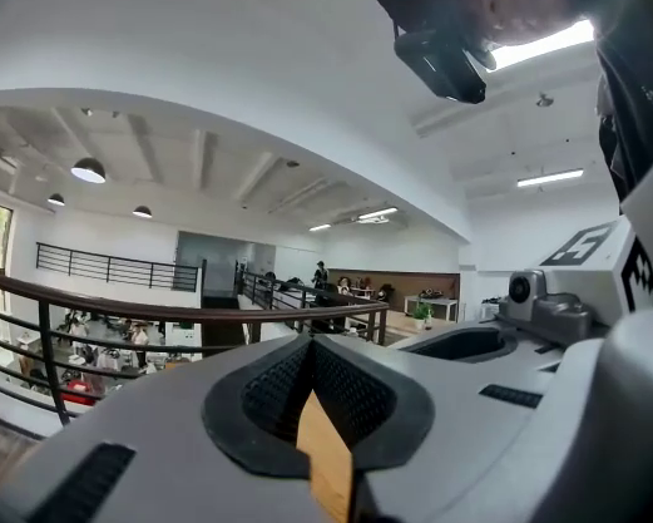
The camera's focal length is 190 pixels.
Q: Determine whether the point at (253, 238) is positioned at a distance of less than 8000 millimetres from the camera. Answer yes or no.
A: yes
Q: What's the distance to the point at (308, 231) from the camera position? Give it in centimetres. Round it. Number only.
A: 699
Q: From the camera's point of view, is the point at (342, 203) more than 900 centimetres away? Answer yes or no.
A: no
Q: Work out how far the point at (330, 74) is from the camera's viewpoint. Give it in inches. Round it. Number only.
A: 53
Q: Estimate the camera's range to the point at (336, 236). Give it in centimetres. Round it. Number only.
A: 683
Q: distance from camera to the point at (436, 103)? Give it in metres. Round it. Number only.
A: 1.82
